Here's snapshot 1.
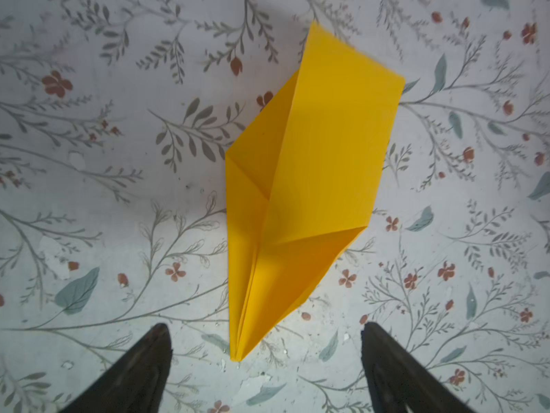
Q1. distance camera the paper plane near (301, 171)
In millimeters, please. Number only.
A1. 122

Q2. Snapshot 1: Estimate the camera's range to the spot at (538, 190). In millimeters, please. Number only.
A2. 217

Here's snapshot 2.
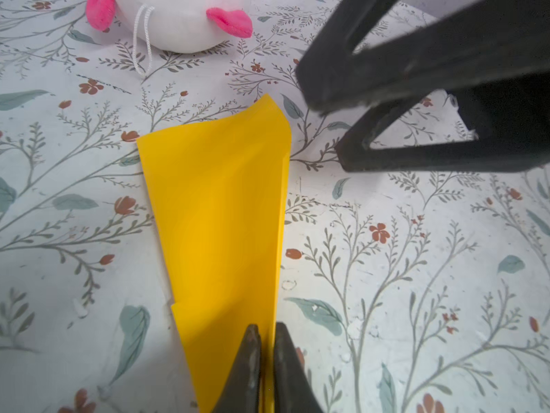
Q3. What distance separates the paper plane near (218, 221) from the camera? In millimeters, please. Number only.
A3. 132

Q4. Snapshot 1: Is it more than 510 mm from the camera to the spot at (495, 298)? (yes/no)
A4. No.

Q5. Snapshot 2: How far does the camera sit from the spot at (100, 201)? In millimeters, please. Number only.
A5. 131

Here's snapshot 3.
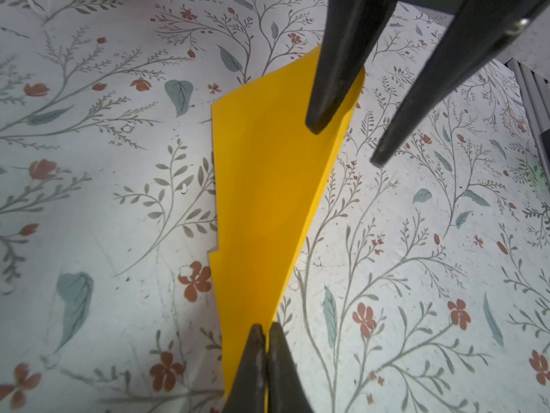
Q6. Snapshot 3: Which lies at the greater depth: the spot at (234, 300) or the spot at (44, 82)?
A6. spot at (44, 82)

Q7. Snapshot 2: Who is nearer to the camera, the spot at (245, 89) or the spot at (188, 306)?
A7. spot at (188, 306)

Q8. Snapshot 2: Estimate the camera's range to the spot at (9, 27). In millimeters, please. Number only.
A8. 192

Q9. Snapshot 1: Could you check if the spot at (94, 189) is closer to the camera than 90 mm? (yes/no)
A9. No.

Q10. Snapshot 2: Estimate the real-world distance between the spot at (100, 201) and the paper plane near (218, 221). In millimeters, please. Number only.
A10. 69

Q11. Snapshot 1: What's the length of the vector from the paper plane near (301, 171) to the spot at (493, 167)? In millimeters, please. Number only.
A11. 194

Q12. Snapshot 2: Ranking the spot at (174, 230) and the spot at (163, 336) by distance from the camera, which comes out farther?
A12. spot at (174, 230)

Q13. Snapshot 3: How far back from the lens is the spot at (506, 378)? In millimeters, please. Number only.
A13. 146

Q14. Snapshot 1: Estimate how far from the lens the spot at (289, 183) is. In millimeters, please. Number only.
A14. 122

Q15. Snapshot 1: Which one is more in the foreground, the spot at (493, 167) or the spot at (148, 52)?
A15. spot at (148, 52)

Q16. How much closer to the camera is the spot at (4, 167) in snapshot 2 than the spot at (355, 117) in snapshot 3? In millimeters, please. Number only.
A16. 84

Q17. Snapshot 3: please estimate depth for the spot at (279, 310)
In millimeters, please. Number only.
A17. 121

